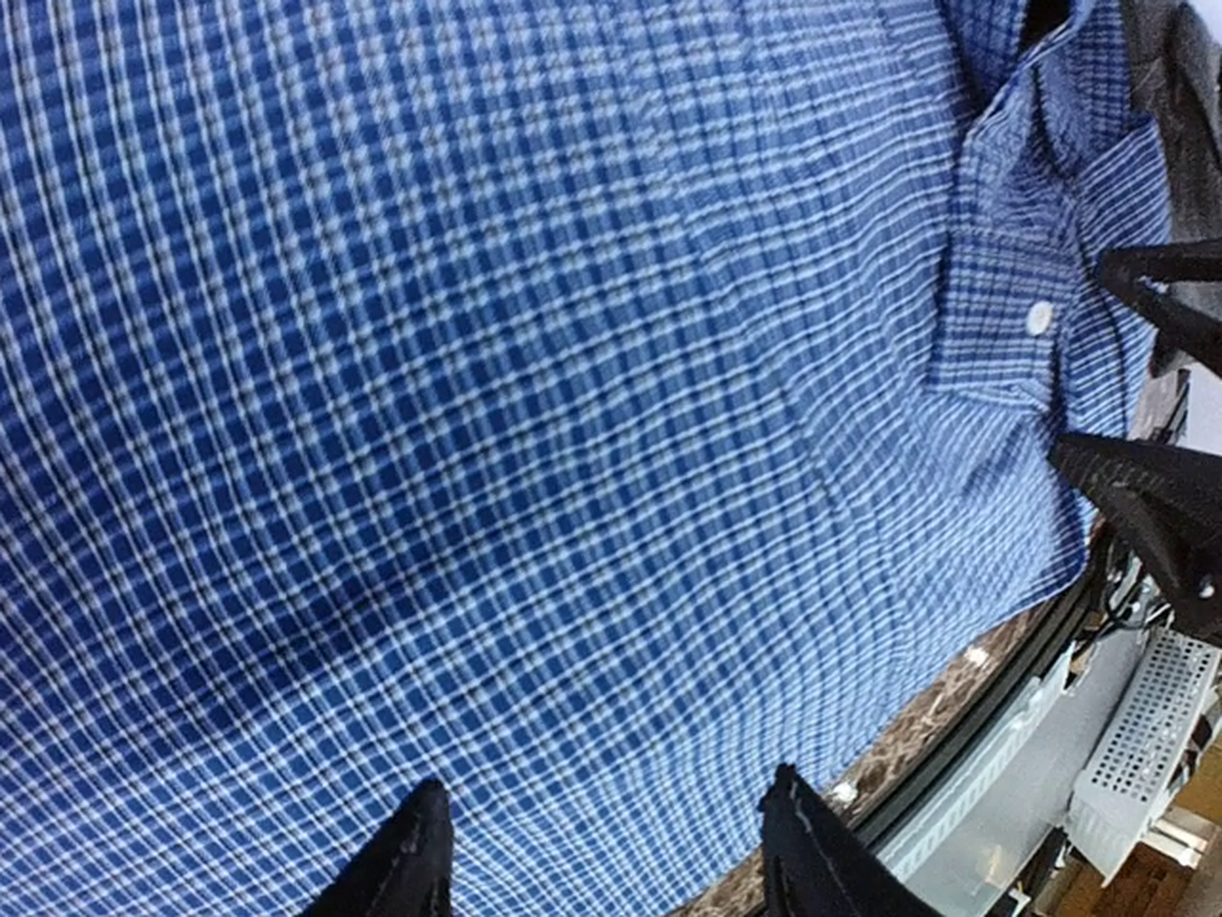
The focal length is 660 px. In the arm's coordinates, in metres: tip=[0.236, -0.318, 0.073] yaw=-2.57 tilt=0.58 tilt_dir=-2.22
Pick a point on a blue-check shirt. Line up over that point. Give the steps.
Blue-check shirt: at (537, 402)
Where the gripper would land: (481, 667)
Offset right in the picture ≈ 0.015 m
Offset up in the picture ≈ 0.055 m
Picture right, in the arm's axes = (cos(yaw), sin(yaw)) = (cos(-2.57), sin(-2.57)) = (-0.841, -0.541)
Picture up, in the arm's axes = (-sin(yaw), cos(yaw)) = (0.541, -0.841)
Move = offset right × picture right + offset up × picture up = 0.015 × (-0.841, -0.541) + 0.055 × (0.541, -0.841) = (0.017, -0.054) m
New position = tip + move = (0.236, -0.318) + (0.017, -0.054) = (0.253, -0.372) m
Distance to move = √(0.017² + (-0.054)²) = 0.057 m
Already lined up (within 0.02 m)? 0.057 ≥ 0.02, so no
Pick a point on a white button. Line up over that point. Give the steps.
White button: at (1041, 314)
Where the gripper would land: (481, 667)
Offset right in the picture ≈ 0.207 m
Offset up in the picture ≈ 0.077 m
Picture right, in the arm's axes = (cos(yaw), sin(yaw)) = (cos(-2.57), sin(-2.57)) = (-0.841, -0.541)
Picture up, in the arm's axes = (-sin(yaw), cos(yaw)) = (0.541, -0.841)
Move = offset right × picture right + offset up × picture up = 0.207 × (-0.841, -0.541) + 0.077 × (0.541, -0.841) = (-0.132, -0.177) m
New position = tip + move = (0.236, -0.318) + (-0.132, -0.177) = (0.104, -0.495) m
Distance to move = √((-0.132)² + (-0.177)²) = 0.221 m
Already lined up (within 0.02 m)? 0.221 ≥ 0.02, so no
